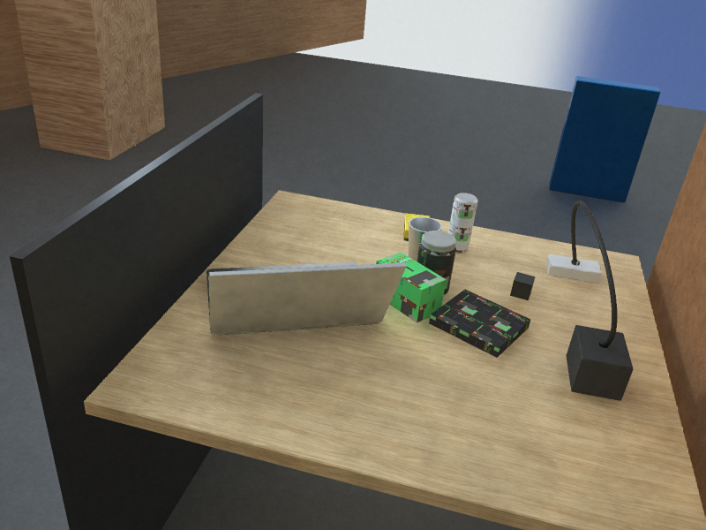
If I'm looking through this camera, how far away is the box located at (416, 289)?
about 1.23m
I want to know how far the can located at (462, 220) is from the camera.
about 1.47m
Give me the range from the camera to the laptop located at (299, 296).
about 1.11m
